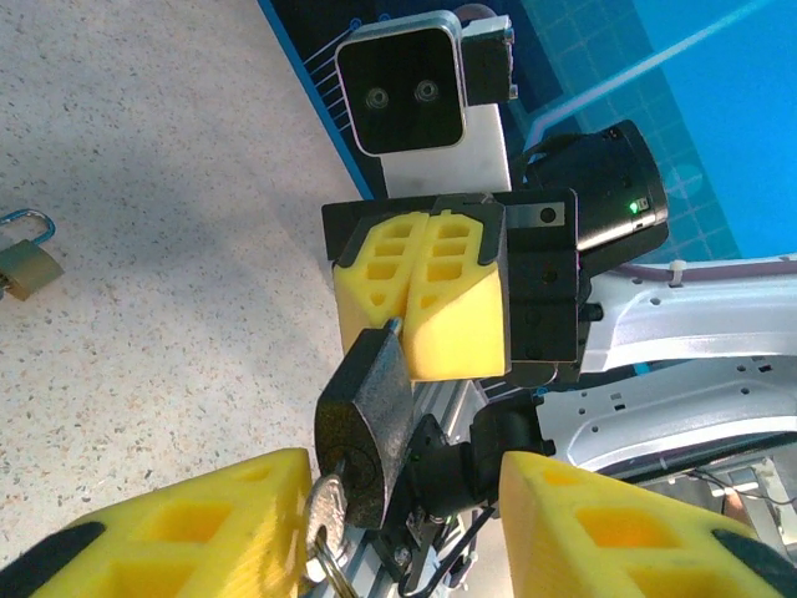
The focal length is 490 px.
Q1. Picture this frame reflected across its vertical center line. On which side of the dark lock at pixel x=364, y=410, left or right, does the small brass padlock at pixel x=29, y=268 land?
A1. Right.

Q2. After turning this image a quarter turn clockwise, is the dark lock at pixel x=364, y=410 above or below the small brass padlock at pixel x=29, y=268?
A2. Below.

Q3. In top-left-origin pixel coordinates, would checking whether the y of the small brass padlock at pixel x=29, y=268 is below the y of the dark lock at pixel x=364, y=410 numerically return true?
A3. Yes.

